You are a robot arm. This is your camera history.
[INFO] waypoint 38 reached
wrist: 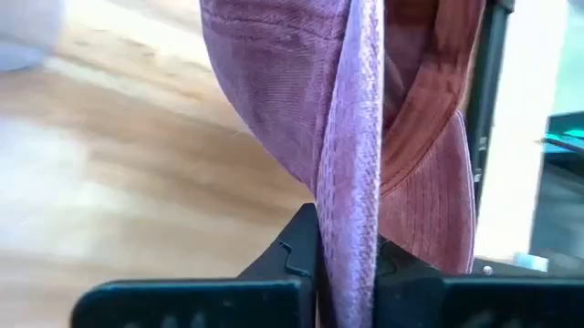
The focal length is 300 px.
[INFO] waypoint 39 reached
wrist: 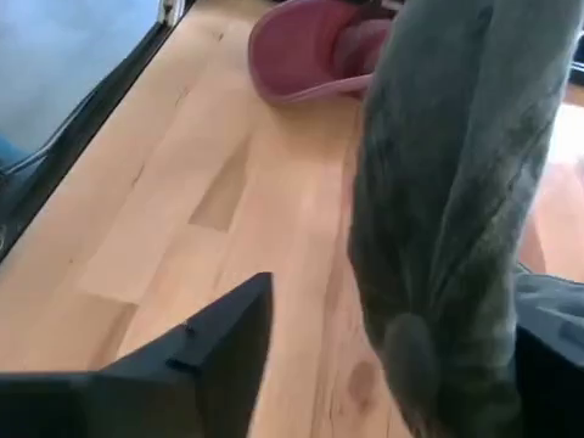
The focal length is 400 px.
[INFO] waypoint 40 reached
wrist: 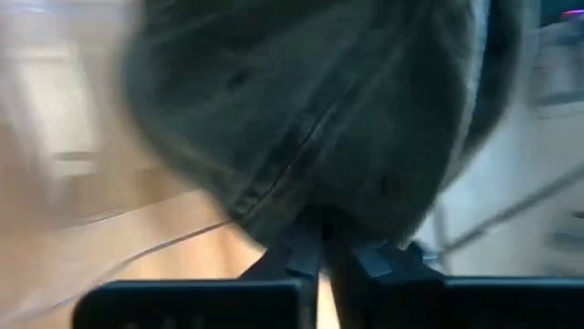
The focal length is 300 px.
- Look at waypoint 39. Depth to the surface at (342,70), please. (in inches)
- 16.4 inches
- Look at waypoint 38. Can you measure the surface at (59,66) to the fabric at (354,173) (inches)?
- 8.7 inches
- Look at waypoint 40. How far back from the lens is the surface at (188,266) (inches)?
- 9.2 inches
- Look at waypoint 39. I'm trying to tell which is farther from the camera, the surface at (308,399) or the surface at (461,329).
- the surface at (308,399)
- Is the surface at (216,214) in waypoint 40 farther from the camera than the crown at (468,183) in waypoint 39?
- yep
